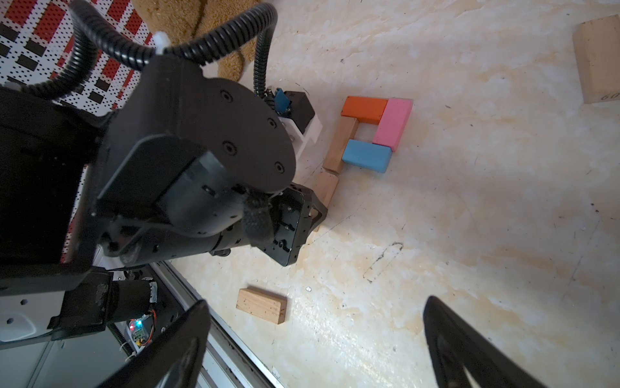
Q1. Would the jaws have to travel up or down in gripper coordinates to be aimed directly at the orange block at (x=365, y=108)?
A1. Up

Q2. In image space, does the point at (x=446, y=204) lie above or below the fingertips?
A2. Above

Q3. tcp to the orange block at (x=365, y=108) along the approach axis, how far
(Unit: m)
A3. Approximately 0.250 metres

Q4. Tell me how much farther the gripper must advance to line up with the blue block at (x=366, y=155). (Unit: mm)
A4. Approximately 205 millimetres

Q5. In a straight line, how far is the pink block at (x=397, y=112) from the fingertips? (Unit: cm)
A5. Approximately 25.1 centimetres

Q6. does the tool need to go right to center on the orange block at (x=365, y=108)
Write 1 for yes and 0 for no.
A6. 1

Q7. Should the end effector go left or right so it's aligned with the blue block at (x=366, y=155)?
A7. Right

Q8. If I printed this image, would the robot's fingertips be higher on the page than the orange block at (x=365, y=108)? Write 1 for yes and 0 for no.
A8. 0

